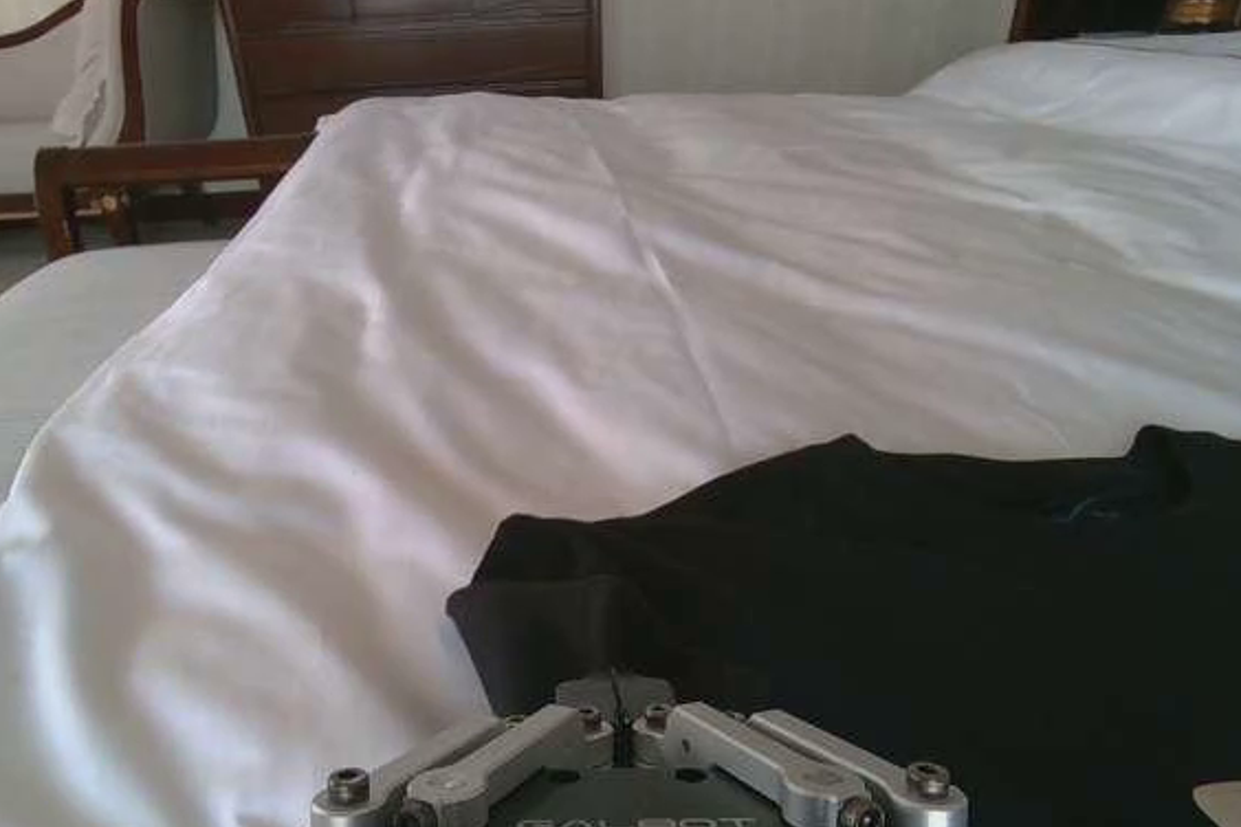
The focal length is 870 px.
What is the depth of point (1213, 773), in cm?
25.9
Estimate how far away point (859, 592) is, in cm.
32.7
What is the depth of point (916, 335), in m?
0.538
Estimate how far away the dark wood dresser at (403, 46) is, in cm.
269.8
